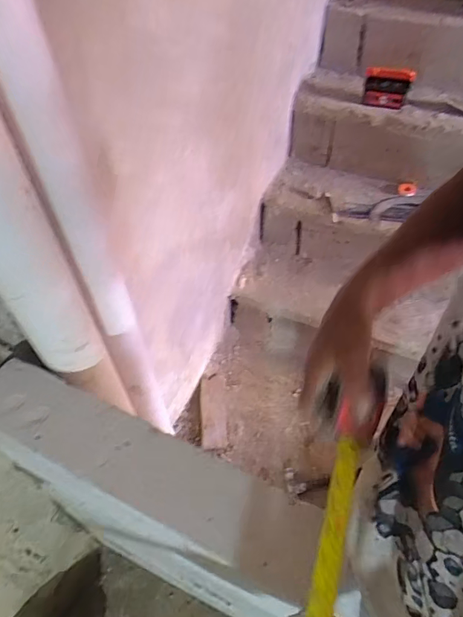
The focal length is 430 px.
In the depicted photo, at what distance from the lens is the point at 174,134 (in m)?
0.84

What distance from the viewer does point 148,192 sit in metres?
0.84

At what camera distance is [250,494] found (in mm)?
514

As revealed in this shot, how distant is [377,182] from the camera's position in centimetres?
149.6

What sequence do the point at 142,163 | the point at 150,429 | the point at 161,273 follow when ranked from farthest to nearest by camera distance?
the point at 161,273 > the point at 142,163 > the point at 150,429

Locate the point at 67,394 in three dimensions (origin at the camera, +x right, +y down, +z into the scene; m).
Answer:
(-0.228, 0.120, 0.601)

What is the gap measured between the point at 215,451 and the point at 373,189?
1.03m

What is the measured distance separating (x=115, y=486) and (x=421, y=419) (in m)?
0.36

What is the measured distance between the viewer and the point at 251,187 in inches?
55.31

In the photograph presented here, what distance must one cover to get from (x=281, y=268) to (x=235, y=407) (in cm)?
52.7

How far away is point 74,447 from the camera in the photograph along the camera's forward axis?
543 mm

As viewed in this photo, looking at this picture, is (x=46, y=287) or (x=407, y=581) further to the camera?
(x=46, y=287)

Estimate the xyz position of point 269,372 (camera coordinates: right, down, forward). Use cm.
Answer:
(13.5, 22.8, 153.7)

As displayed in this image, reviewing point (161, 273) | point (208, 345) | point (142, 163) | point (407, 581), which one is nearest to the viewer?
point (407, 581)

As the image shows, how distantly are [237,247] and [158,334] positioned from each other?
18.84 inches

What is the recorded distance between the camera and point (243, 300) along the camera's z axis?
1.51 m

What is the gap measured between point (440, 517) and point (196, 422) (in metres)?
1.21

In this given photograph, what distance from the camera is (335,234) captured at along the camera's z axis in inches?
56.48

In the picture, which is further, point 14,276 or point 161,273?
point 161,273

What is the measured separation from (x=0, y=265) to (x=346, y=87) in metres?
1.44

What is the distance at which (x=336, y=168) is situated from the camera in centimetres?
149.4

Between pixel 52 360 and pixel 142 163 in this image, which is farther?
pixel 142 163

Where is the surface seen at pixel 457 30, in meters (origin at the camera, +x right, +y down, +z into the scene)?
(0.674, -0.830, 1.284)
